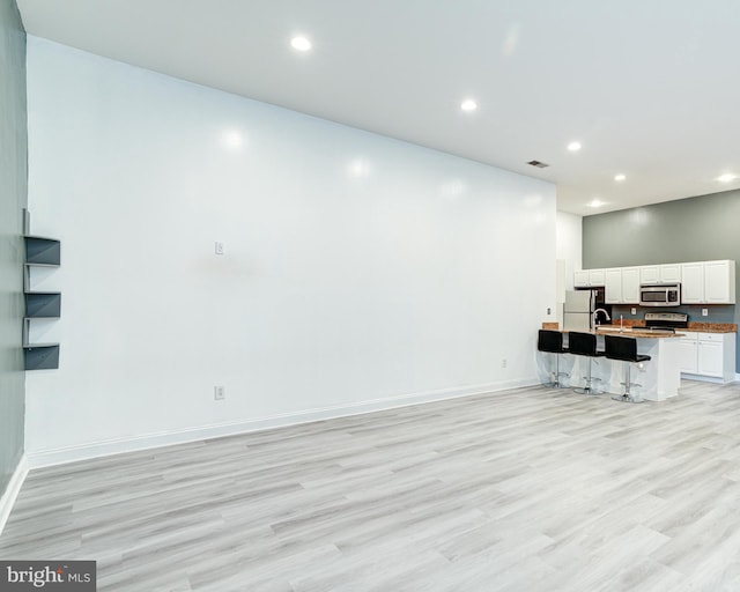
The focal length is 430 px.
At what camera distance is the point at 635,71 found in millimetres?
3600

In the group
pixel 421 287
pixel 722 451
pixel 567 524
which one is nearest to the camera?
pixel 567 524

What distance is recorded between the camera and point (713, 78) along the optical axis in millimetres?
3676

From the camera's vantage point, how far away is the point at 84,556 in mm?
2080

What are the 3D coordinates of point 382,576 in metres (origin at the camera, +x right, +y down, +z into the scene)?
(0.05, 1.27, 1.94)

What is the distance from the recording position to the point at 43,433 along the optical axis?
321cm

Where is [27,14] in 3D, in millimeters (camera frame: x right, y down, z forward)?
(-2384, -1957, 2988)

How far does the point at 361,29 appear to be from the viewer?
3117 mm

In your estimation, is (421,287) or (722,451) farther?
(421,287)

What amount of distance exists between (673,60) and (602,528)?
3524mm

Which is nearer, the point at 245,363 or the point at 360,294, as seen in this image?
the point at 245,363

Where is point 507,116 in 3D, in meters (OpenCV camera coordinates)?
(1.44, -1.88, 4.50)

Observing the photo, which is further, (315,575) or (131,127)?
(131,127)

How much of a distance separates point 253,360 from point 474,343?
3.09m

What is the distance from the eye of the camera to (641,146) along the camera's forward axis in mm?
5219

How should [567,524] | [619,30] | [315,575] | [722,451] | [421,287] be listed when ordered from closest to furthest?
[315,575] → [567,524] → [619,30] → [722,451] → [421,287]

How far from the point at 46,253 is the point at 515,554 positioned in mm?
3646

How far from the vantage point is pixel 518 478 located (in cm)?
305

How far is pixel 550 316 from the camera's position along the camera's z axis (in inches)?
268

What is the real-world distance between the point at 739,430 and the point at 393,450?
3.54m

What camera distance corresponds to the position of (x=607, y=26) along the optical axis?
9.93ft

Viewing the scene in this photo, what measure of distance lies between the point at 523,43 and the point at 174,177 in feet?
10.0

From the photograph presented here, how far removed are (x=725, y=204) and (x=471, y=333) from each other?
5.15m
